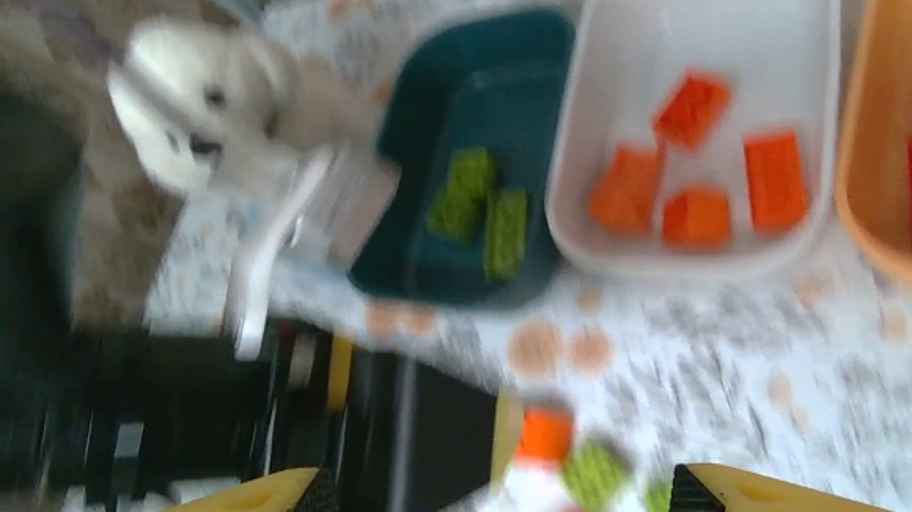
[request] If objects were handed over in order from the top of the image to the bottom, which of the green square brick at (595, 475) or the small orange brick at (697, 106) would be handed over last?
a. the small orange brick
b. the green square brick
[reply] b
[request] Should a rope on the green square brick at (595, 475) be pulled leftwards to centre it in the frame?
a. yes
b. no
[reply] a
